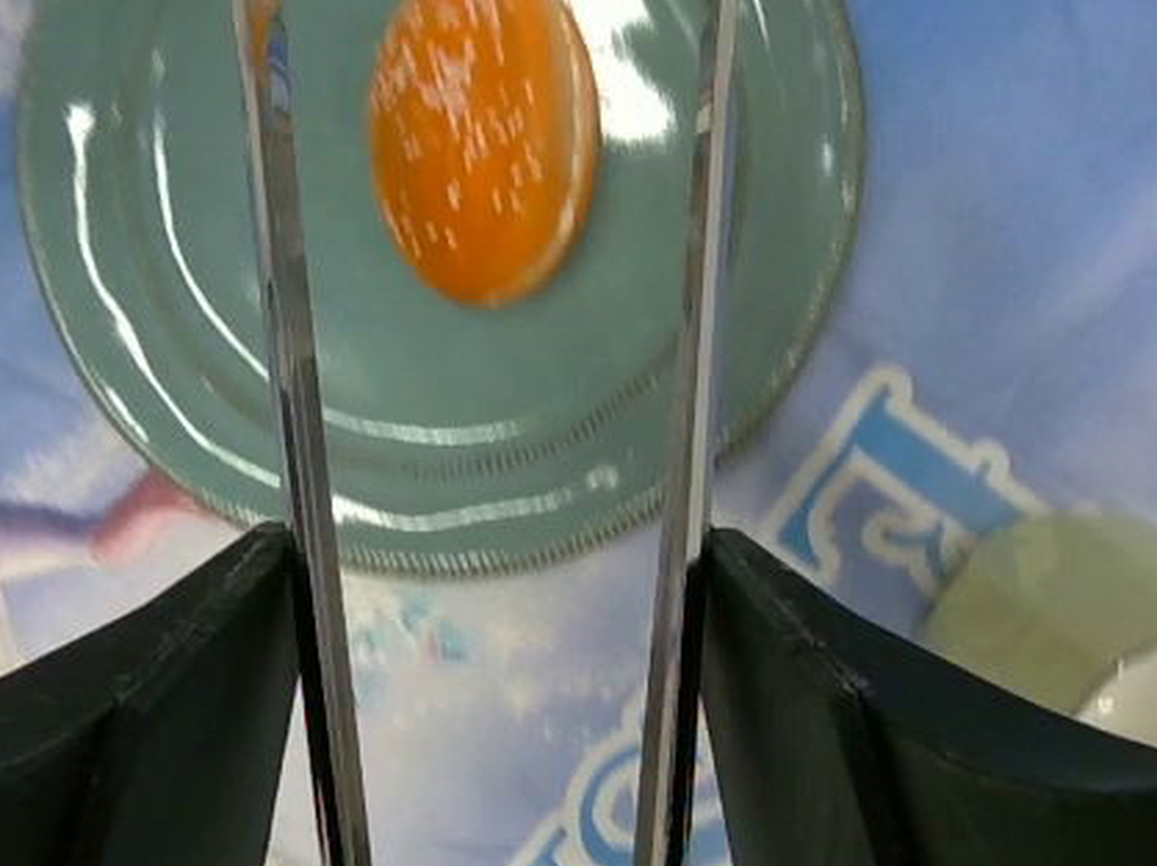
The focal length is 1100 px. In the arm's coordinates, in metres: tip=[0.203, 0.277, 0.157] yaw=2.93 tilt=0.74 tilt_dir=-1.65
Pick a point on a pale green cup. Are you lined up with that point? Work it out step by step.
Pale green cup: pixel (1058, 621)
Spot straight below the gripper: (569, 407)
Error right in the picture ≈ 0.107 m
Error up in the picture ≈ -0.036 m
Picture right, in the arm's axes = (cos(yaw), sin(yaw)) = (cos(2.93), sin(2.93)) = (-0.978, 0.210)
Picture up, in the arm's axes = (-sin(yaw), cos(yaw)) = (-0.210, -0.978)
Move = error right × picture right + error up × picture up = 0.107 × (-0.978, 0.210) + (-0.036) × (-0.210, -0.978) = (-0.097, 0.058) m
Goal = tip + move = (0.203, 0.277) + (-0.097, 0.058) = (0.106, 0.335) m
Length of the move = √((-0.097)² + 0.058²) = 0.113 m
Lined up (within 0.02 m)? 0.113 ≥ 0.02, so no
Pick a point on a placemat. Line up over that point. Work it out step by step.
Placemat: pixel (1058, 67)
Spot straight below the gripper: (569, 407)
Error right in the picture ≈ 0.124 m
Error up in the picture ≈ 0.087 m
Picture right, in the arm's axes = (cos(yaw), sin(yaw)) = (cos(2.93), sin(2.93)) = (-0.978, 0.210)
Picture up, in the arm's axes = (-sin(yaw), cos(yaw)) = (-0.210, -0.978)
Move = error right × picture right + error up × picture up = 0.124 × (-0.978, 0.210) + 0.087 × (-0.210, -0.978) = (-0.140, -0.059) m
Goal = tip + move = (0.203, 0.277) + (-0.140, -0.059) = (0.063, 0.218) m
Length of the move = √((-0.140)² + (-0.059)²) = 0.152 m
Lined up before the move (within 0.02 m)? 0.152 ≥ 0.02, so no
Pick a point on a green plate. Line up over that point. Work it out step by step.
Green plate: pixel (148, 206)
Spot straight below the gripper: (569, 407)
Error right in the picture ≈ -0.115 m
Error up in the picture ≈ 0.056 m
Picture right, in the arm's axes = (cos(yaw), sin(yaw)) = (cos(2.93), sin(2.93)) = (-0.978, 0.210)
Picture up, in the arm's axes = (-sin(yaw), cos(yaw)) = (-0.210, -0.978)
Move = error right × picture right + error up × picture up = -0.115 × (-0.978, 0.210) + 0.056 × (-0.210, -0.978) = (0.101, -0.079) m
Goal = tip + move = (0.203, 0.277) + (0.101, -0.079) = (0.304, 0.198) m
Length of the move = √(0.101² + (-0.079)²) = 0.128 m
Lined up before the move (within 0.02 m)? 0.128 ≥ 0.02, so no
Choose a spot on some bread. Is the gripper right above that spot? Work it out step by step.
Bread: pixel (483, 131)
Spot straight below the gripper: (569, 407)
Error right in the picture ≈ -0.016 m
Error up in the picture ≈ 0.068 m
Picture right, in the arm's axes = (cos(yaw), sin(yaw)) = (cos(2.93), sin(2.93)) = (-0.978, 0.210)
Picture up, in the arm's axes = (-sin(yaw), cos(yaw)) = (-0.210, -0.978)
Move = error right × picture right + error up × picture up = -0.016 × (-0.978, 0.210) + 0.068 × (-0.210, -0.978) = (0.001, -0.070) m
Goal = tip + move = (0.203, 0.277) + (0.001, -0.070) = (0.204, 0.207) m
Length of the move = √(0.001² + (-0.070)²) = 0.070 m
Lined up (within 0.02 m)? 0.070 ≥ 0.02, so no
